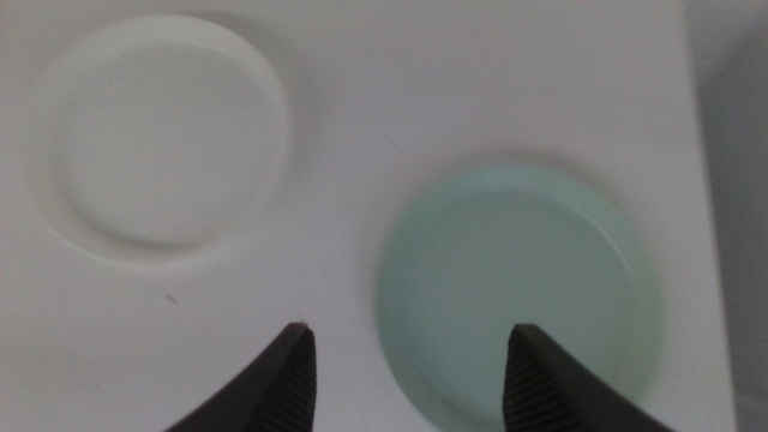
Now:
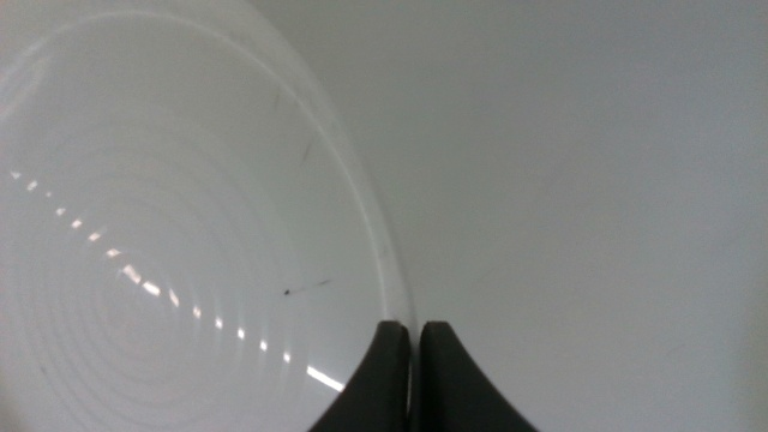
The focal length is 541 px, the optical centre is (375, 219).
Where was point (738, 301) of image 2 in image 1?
[348, 257]
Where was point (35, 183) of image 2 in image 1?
out of view
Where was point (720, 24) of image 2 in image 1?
[326, 136]
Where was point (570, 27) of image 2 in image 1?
[259, 141]
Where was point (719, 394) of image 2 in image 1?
[344, 304]
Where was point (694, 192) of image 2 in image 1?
[322, 209]
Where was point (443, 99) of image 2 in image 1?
[199, 177]
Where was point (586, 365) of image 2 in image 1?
[277, 301]
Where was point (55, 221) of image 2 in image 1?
out of view
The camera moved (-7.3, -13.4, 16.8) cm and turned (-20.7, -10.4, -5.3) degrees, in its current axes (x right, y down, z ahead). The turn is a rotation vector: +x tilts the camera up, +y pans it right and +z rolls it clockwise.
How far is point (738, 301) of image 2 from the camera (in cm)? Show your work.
In image 1: (348, 257)
Lens distortion: small
Without the rotation = (348, 257) rotated by (20.7, 10.4, 5.3) degrees = (454, 58)
Parallax in x = 454 - 738 = -284 px
Pixels from centre = 454 - 375 = 79 px
Depth = (focal length * move right - pixels from centre * move ahead) / parallax = (541 * (-7.3) - 79 * 16.8) / (-284) = (-3949.3 - 1327.2) / (-284) = -5276.5 / (-284) = 18.6 cm
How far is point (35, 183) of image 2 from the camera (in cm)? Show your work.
In image 1: out of view, so can't triangulate
Depth by eye ≈ 16.8 cm
